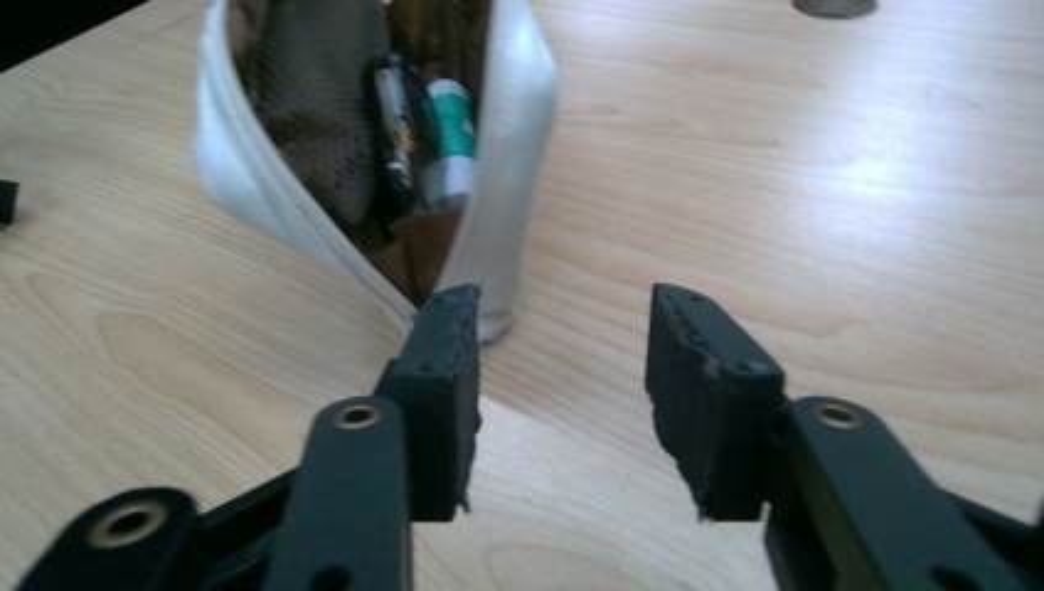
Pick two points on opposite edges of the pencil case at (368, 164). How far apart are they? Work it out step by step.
Physical span: about 9.1 cm
Edges: (196, 157), (538, 171)
Span in the image = sqrt((538 - 196)^2 + (171 - 157)^2) = 342 px
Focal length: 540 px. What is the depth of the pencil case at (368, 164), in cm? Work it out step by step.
Depth = focal length * physical span / span in the image = 540 * 9.1 / 342 = 14.4 cm
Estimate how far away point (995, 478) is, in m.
0.153
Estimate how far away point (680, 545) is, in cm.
15.1
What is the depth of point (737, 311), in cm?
19.9
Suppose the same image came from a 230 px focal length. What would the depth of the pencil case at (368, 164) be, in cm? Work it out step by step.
Depth = focal length * physical span / span in the image = 230 * 9.1 / 342 = 6.1 cm
